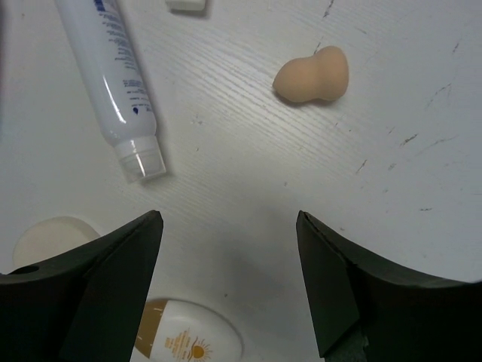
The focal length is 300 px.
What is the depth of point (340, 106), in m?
0.244
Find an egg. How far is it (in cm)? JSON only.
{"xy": [309, 77], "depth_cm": 21.4}
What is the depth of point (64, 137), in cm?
26.9
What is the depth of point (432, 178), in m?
0.242
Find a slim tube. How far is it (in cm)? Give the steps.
Location: (112, 83)
Edges: (88, 94), (140, 75)
Size in pixels = √((140 - 88)² + (94 - 75)²) = 55 px
Physical size ≈ 4.2 cm
Depth = focal length · physical size / size in pixels = 300 · 4.2 / 55 = 22.9 cm
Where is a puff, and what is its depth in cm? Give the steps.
Location: (50, 241)
Edges: (13, 251), (87, 224)
Size in pixels = √((87 - 13)² + (251 - 224)²) = 79 px
Physical size ≈ 7.2 cm
Depth = focal length · physical size / size in pixels = 300 · 7.2 / 79 = 27.3 cm
